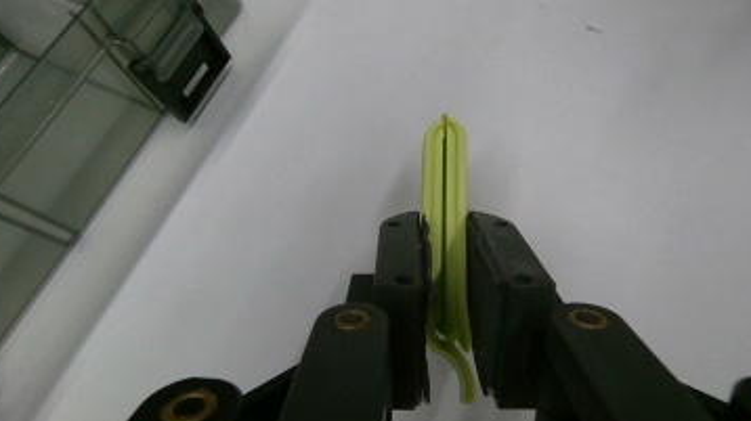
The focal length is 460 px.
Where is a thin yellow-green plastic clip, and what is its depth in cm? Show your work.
Pixel: (445, 162)
Endpoints: (442, 120), (451, 363)
Size in pixels = √((451 − 442)² + (363 − 120)²) = 243 px
Real size ≈ 5.1 cm
Distance = focal length × real size / size in pixels = 460 × 5.1 / 243 = 9.7 cm
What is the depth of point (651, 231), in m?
0.131
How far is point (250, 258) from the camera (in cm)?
13.1
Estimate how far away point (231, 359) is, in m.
0.122
